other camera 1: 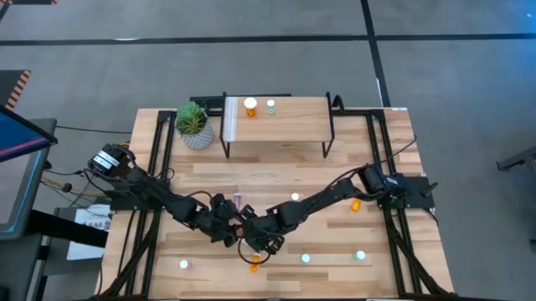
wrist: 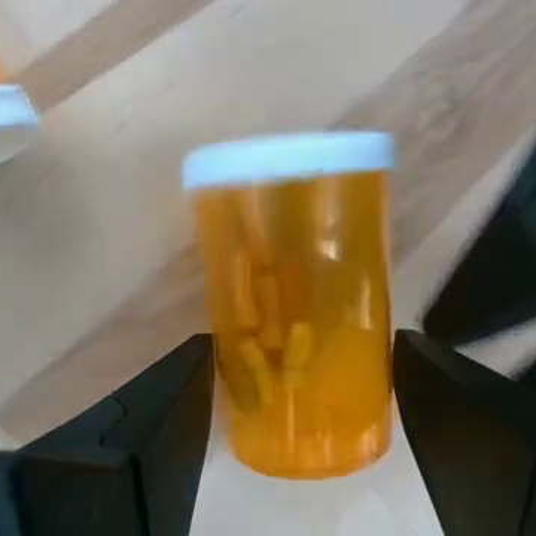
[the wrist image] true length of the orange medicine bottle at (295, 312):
67 millimeters
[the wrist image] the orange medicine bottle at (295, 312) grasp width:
38 millimeters
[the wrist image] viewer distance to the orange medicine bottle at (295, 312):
93 millimeters
